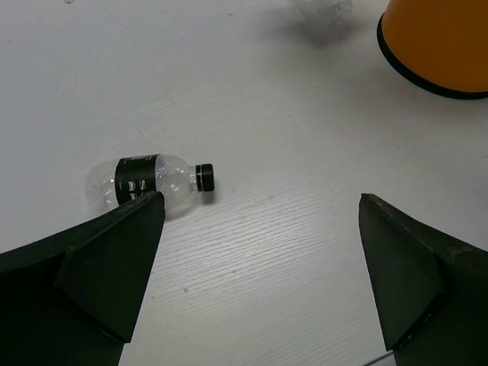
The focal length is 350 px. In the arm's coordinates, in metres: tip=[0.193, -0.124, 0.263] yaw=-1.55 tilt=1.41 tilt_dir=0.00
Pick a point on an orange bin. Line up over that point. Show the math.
Orange bin: pixel (466, 16)
Spot straight below the gripper: (243, 296)
Offset right in the picture ≈ 0.254 m
Offset up in the picture ≈ 0.305 m
Picture right, in the arm's axes = (cos(yaw), sin(yaw)) = (cos(-1.55), sin(-1.55)) = (0.021, -1.000)
Picture up, in the arm's axes = (-sin(yaw), cos(yaw)) = (1.000, 0.021)
Move = offset right · picture right + offset up · picture up = 0.254 · (0.021, -1.000) + 0.305 · (1.000, 0.021) = (0.310, -0.248) m
Goal = tip + move = (0.193, -0.124) + (0.310, -0.248) = (0.503, -0.372) m
Distance to move = √(0.310² + (-0.248)²) = 0.397 m
Lined up before the move (within 0.02 m)? 0.397 ≥ 0.02, so no
